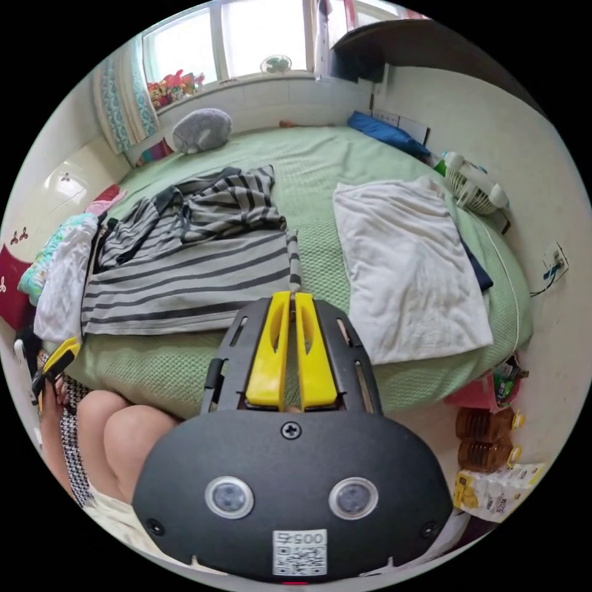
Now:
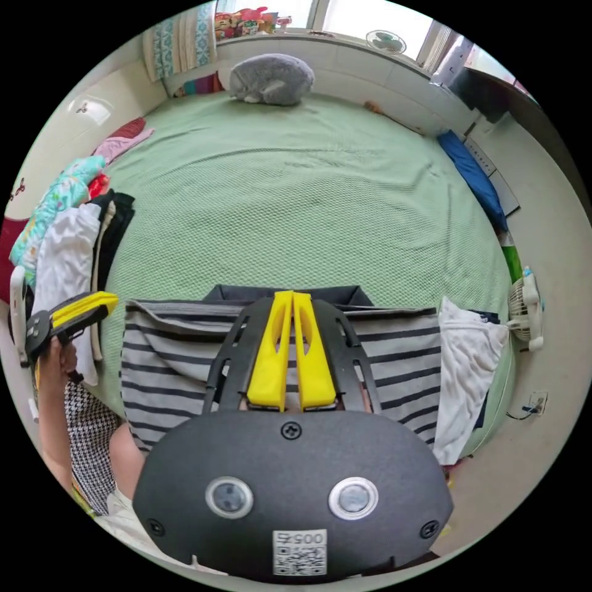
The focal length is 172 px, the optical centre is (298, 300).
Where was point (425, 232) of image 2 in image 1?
[317, 166]
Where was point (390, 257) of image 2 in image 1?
[281, 182]
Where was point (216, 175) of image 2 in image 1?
hidden
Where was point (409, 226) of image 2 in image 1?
[300, 167]
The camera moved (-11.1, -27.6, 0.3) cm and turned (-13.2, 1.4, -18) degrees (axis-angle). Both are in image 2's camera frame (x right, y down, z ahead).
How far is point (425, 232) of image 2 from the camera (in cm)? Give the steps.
Same point in image 1: (317, 166)
Lens distortion: too large to triangulate
Estimated depth ~ 30.8 cm
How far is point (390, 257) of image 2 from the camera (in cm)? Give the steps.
Same point in image 1: (281, 182)
Lens distortion: too large to triangulate
Estimated depth ~ 27.8 cm
